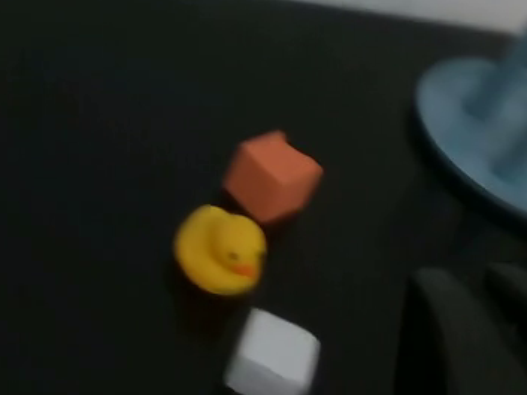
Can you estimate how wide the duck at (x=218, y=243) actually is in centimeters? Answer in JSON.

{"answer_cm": 5.4}

